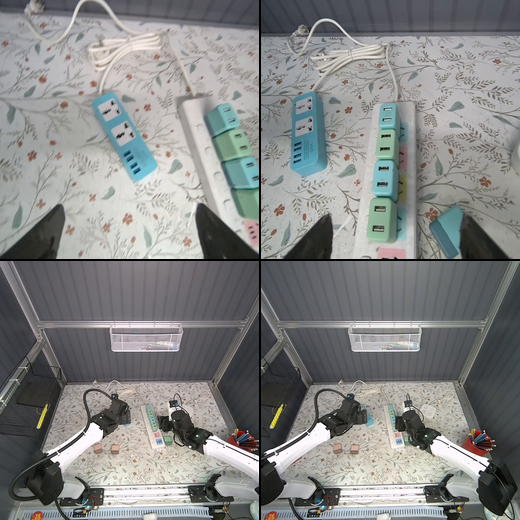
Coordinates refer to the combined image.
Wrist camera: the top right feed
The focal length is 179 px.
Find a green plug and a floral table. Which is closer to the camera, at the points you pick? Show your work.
Green plug: pixel (387, 144), depth ≈ 23.6 cm
Floral table: pixel (482, 83), depth ≈ 35.8 cm
Depths: 23.6 < 35.8
Answer: green plug
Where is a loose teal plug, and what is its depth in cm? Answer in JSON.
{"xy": [447, 232], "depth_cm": 21.8}
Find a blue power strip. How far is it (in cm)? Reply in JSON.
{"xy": [308, 138], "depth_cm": 31.8}
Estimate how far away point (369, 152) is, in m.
0.284
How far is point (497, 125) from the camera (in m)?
0.308
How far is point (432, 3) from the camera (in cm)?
44.3
